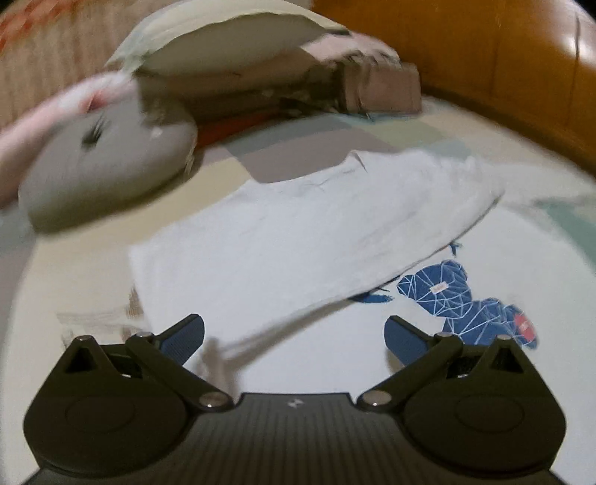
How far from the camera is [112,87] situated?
0.414 metres

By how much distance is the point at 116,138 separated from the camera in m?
0.335

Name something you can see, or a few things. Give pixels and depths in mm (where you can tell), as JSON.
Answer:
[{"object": "wooden headboard", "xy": [570, 41]}, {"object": "pillows", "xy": [231, 49], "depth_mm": 394}]

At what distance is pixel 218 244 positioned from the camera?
0.238m

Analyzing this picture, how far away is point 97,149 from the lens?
311 mm

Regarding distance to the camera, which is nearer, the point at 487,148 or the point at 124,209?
the point at 124,209

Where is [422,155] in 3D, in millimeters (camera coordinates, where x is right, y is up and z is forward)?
(189, 142, 362)

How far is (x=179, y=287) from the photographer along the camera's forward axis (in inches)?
7.98

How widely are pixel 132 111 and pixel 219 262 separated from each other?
0.388 metres

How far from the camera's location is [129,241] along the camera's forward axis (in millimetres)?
268

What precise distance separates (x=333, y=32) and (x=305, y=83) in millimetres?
167

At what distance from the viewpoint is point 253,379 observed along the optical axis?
152mm

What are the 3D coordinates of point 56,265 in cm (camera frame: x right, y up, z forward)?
(-28.6, -1.8, 24.1)

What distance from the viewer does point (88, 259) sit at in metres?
0.247

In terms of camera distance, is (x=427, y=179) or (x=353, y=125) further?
(x=353, y=125)

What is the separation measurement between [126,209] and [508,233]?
0.461 m

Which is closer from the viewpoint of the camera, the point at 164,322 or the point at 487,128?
the point at 164,322

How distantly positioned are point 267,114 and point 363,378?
1.794ft
